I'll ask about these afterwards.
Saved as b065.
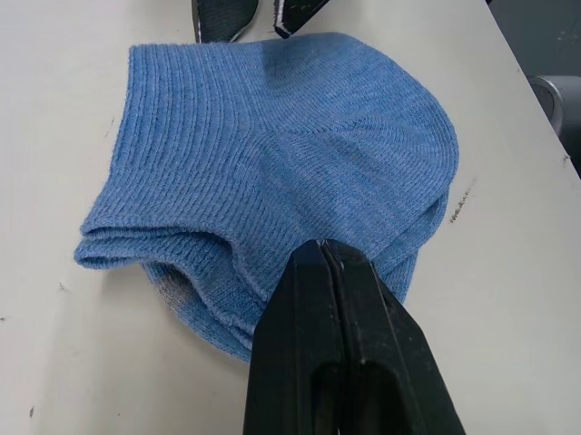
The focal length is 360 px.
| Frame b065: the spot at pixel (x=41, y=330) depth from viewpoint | 0.092 metres |
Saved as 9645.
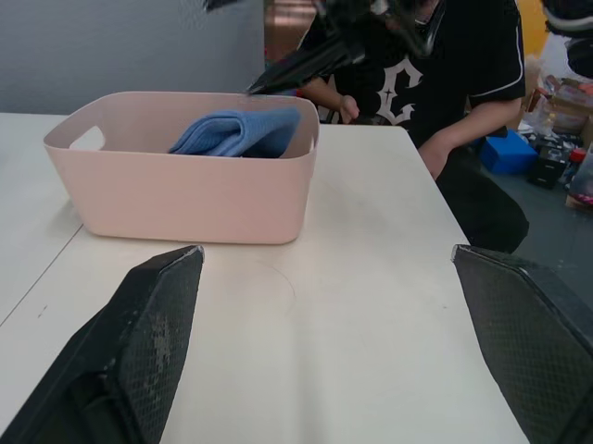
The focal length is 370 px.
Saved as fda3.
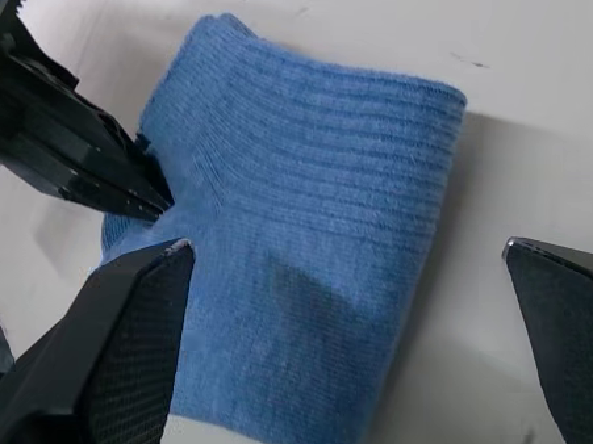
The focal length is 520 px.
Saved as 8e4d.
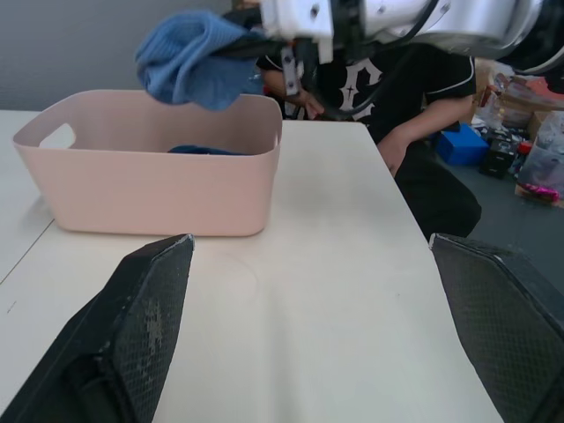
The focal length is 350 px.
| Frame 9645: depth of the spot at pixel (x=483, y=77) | 0.835 metres |
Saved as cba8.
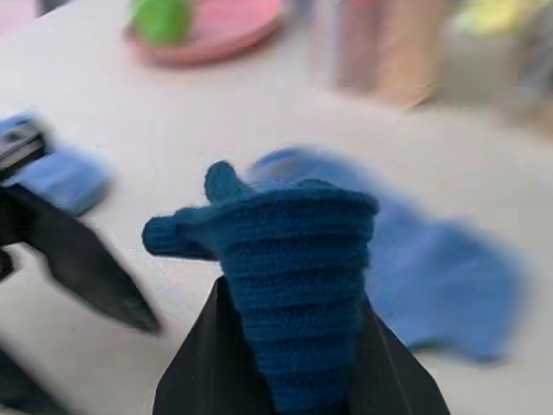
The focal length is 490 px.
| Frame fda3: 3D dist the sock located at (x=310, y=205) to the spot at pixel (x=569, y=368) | 0.060 metres |
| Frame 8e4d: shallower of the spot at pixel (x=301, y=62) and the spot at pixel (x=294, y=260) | the spot at pixel (x=301, y=62) |
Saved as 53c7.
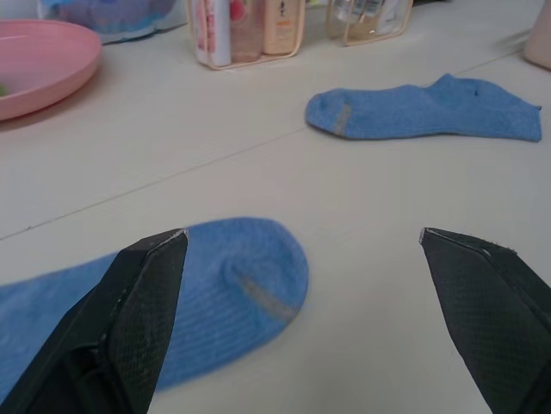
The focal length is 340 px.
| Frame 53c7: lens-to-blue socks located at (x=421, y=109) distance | 0.296 metres |
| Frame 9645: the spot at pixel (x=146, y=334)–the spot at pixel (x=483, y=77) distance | 0.964 metres |
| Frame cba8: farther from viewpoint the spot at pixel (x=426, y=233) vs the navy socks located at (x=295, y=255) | the spot at pixel (x=426, y=233) |
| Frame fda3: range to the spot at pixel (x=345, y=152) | 0.112 metres |
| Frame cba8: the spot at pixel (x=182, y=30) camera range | 0.562 metres |
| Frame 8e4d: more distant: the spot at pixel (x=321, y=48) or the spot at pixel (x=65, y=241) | the spot at pixel (x=65, y=241) |
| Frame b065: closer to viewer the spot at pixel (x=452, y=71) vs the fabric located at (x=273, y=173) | the fabric located at (x=273, y=173) |
